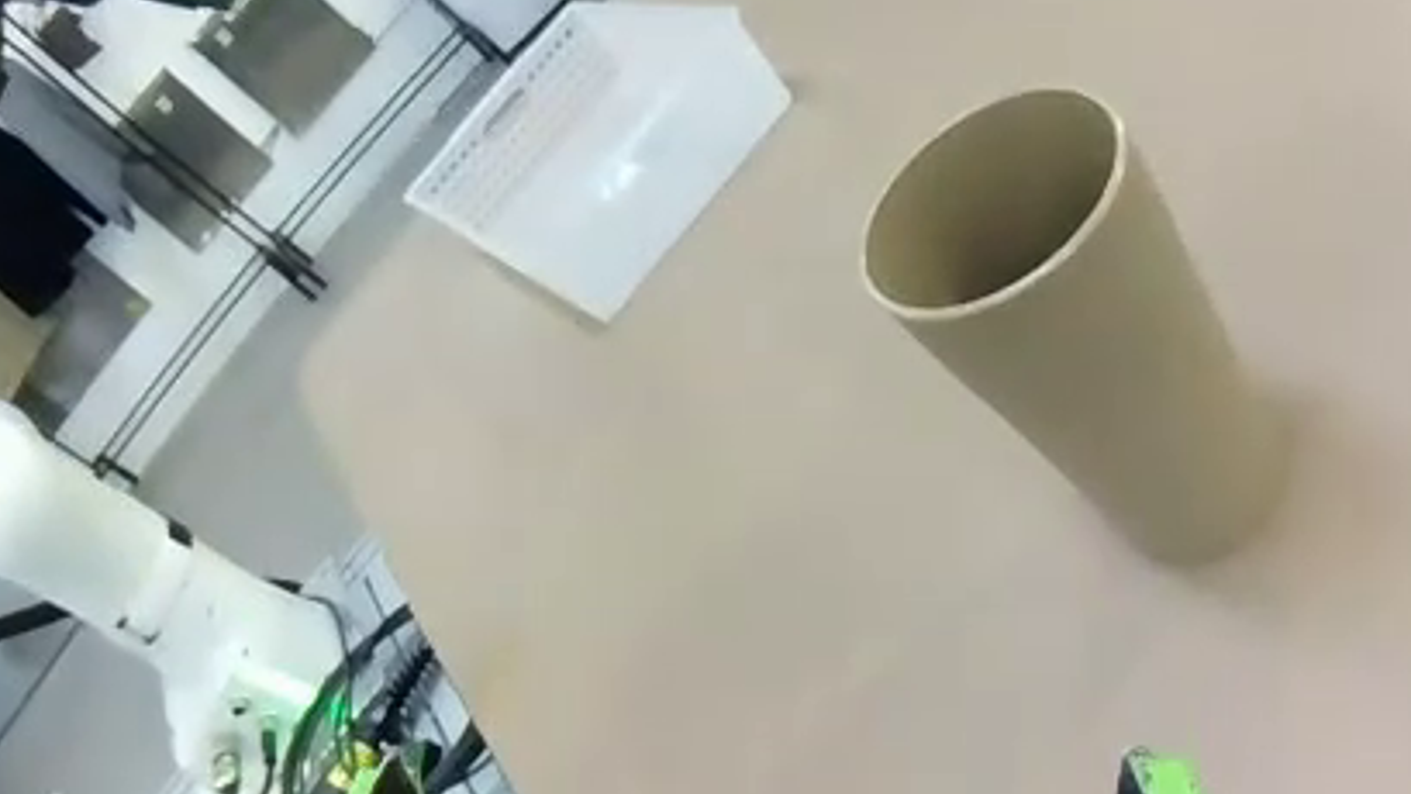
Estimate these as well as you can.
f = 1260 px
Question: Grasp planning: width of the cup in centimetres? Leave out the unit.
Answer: 7.3

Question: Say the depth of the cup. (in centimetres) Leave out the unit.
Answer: 32.3

